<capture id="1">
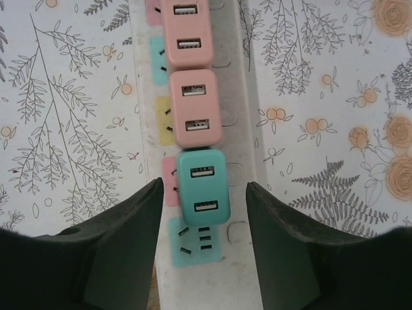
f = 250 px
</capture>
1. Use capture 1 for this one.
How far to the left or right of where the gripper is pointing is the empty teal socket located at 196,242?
Left 0.2 inches
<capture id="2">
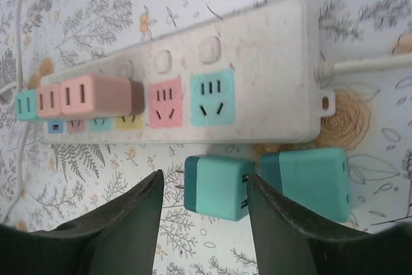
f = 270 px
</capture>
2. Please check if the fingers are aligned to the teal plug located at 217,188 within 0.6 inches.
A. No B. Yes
A. No
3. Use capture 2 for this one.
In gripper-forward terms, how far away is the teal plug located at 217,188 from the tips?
0.5 inches
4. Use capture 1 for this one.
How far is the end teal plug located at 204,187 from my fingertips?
0.7 inches
